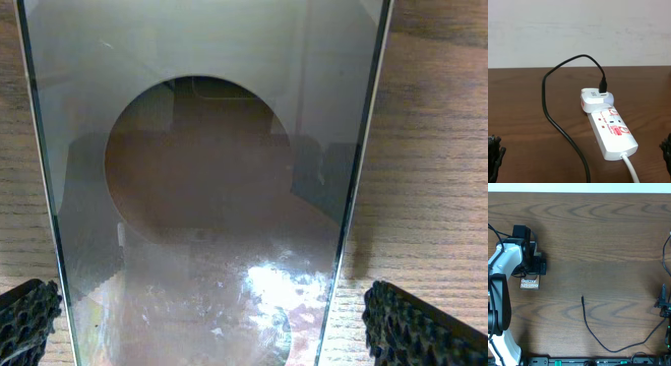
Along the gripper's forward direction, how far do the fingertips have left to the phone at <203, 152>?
0.9 cm
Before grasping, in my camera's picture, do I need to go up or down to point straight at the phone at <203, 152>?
Up
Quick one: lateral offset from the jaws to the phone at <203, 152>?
Left 0.1 cm
